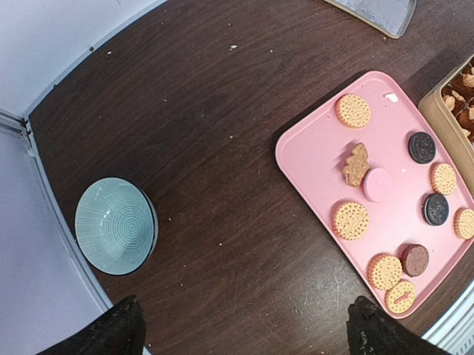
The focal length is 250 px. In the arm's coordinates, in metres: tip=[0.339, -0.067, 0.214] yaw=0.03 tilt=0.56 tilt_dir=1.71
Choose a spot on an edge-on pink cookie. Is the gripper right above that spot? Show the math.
Edge-on pink cookie: at (378, 183)
Spot straight below the gripper: (257, 251)
Error right in the image ≈ 0.153 m
Error up in the image ≈ 0.081 m
Image right, in the arm's axes = (cos(yaw), sin(yaw)) = (cos(0.03), sin(0.03)) = (1.000, 0.030)
Image up, in the arm's axes = (-sin(yaw), cos(yaw)) = (-0.030, 1.000)
Move = error right × image right + error up × image up = 0.153 × (1.000, 0.030) + 0.081 × (-0.030, 1.000) = (0.151, 0.086) m
New position = tip + move = (0.339, -0.067) + (0.151, 0.086) = (0.490, 0.019) m
Length of the move = √(0.151² + 0.086²) = 0.174 m
Lined up (within 0.02 m)? 0.174 ≥ 0.02, so no
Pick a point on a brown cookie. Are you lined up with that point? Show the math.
Brown cookie: at (415, 257)
Spot straight below the gripper: (257, 251)
Error right in the image ≈ 0.211 m
Error up in the image ≈ -0.016 m
Image right, in the arm's axes = (cos(yaw), sin(yaw)) = (cos(0.03), sin(0.03)) = (1.000, 0.030)
Image up, in the arm's axes = (-sin(yaw), cos(yaw)) = (-0.030, 1.000)
Move = error right × image right + error up × image up = 0.211 × (1.000, 0.030) + (-0.016) × (-0.030, 1.000) = (0.211, -0.010) m
New position = tip + move = (0.339, -0.067) + (0.211, -0.010) = (0.550, -0.077) m
Length of the move = √(0.211² + (-0.010)²) = 0.211 m
Lined up (within 0.02 m)? 0.211 ≥ 0.02, so no
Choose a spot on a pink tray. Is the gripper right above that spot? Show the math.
Pink tray: at (313, 149)
Spot straight below the gripper: (257, 251)
Error right in the image ≈ 0.070 m
Error up in the image ≈ 0.125 m
Image right, in the arm's axes = (cos(yaw), sin(yaw)) = (cos(0.03), sin(0.03)) = (1.000, 0.030)
Image up, in the arm's axes = (-sin(yaw), cos(yaw)) = (-0.030, 1.000)
Move = error right × image right + error up × image up = 0.070 × (1.000, 0.030) + 0.125 × (-0.030, 1.000) = (0.066, 0.127) m
New position = tip + move = (0.339, -0.067) + (0.066, 0.127) = (0.405, 0.060) m
Length of the move = √(0.066² + 0.127²) = 0.143 m
Lined up (within 0.02 m)? 0.143 ≥ 0.02, so no
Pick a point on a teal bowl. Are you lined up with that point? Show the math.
Teal bowl: at (115, 223)
Spot straight below the gripper: (257, 251)
Error right in the image ≈ -0.175 m
Error up in the image ≈ 0.029 m
Image right, in the arm's axes = (cos(yaw), sin(yaw)) = (cos(0.03), sin(0.03)) = (1.000, 0.030)
Image up, in the arm's axes = (-sin(yaw), cos(yaw)) = (-0.030, 1.000)
Move = error right × image right + error up × image up = -0.175 × (1.000, 0.030) + 0.029 × (-0.030, 1.000) = (-0.176, 0.024) m
New position = tip + move = (0.339, -0.067) + (-0.176, 0.024) = (0.163, -0.043) m
Length of the move = √((-0.176)² + 0.024²) = 0.178 m
Lined up (within 0.02 m)? 0.178 ≥ 0.02, so no
